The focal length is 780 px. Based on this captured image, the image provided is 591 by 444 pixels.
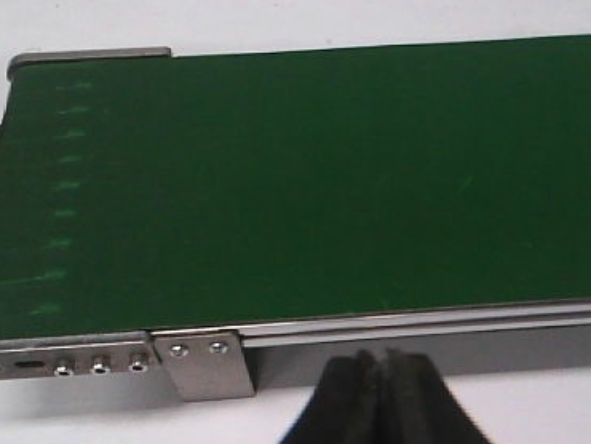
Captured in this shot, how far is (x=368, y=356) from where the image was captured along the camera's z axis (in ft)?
0.404

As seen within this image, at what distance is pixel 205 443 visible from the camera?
0.361 m

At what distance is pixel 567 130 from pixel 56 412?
269mm

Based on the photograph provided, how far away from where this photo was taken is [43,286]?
0.329 m

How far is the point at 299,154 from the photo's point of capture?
1.176 ft

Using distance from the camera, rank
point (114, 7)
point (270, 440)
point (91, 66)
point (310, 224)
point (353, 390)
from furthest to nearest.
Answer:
point (114, 7), point (91, 66), point (270, 440), point (310, 224), point (353, 390)

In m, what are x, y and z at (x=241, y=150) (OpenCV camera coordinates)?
(-0.024, -0.032, 0.362)

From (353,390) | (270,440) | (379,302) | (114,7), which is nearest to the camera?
(353,390)

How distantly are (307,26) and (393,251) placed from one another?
221 mm

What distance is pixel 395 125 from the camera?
0.364 meters

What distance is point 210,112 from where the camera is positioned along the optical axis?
1.231ft

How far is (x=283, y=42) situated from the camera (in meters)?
0.492

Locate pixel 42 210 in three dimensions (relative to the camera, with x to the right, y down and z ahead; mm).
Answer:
(-107, -5, 350)

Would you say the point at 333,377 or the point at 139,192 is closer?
the point at 333,377

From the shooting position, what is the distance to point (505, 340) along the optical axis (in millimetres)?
376

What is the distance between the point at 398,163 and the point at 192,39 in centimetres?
20.2

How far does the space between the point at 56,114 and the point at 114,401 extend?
0.136 metres

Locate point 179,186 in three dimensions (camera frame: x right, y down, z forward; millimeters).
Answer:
(-51, -16, 354)

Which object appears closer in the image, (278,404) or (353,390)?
(353,390)

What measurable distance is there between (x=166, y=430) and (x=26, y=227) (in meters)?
0.109

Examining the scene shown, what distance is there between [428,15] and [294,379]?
10.07 inches

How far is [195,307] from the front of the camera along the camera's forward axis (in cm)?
32.0

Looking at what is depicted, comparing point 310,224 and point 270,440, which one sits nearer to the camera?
point 310,224
